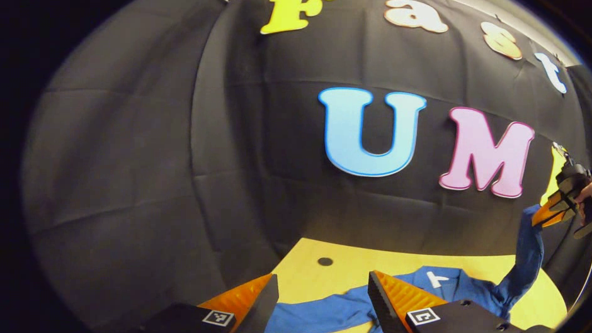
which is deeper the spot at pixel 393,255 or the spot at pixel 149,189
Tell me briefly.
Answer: Probably the spot at pixel 393,255.
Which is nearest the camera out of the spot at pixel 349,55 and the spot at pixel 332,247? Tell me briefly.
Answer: The spot at pixel 349,55, it seems.
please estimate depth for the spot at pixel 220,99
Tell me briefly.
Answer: The camera is 0.718 m from the spot at pixel 220,99.
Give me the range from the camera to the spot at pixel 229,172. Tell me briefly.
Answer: 0.752 m or so.
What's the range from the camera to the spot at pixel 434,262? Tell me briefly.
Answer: The depth is 0.517 m.
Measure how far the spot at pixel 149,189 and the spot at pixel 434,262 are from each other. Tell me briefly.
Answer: About 0.991 m, straight-line.
